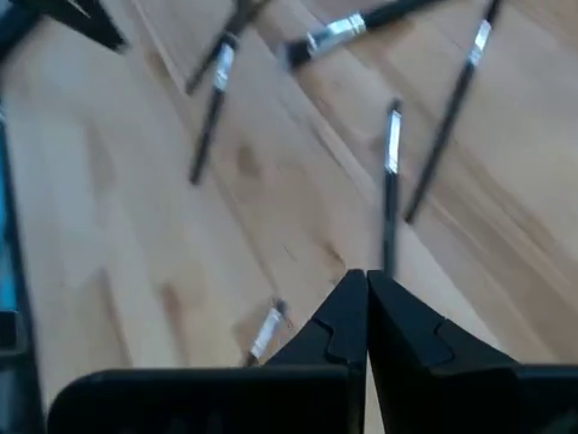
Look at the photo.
Input: Tell me the distance between the camera and the point at <246, 175>. I need it in cm. Digits only.
Output: 29.5
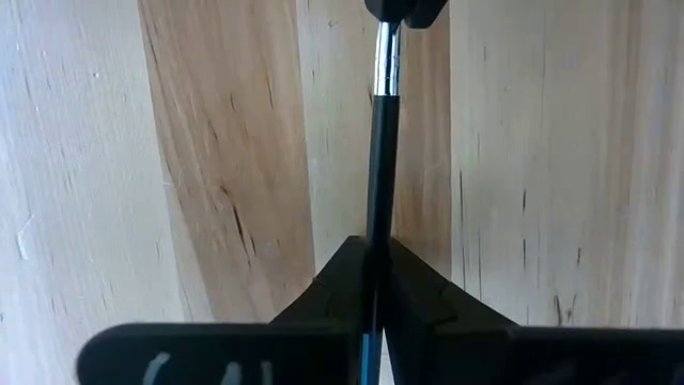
Input: Tell me the distance between the camera and the point at <611, 209>. I need it in cm. Digits only.
Output: 11.0
